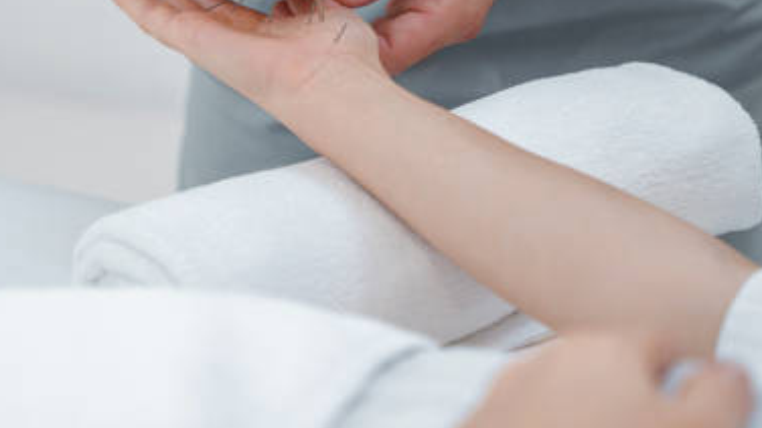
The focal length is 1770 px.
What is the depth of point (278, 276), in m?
0.886
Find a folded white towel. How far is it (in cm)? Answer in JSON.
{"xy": [390, 258], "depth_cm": 91.6}
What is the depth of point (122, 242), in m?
0.896
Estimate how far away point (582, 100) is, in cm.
98.9
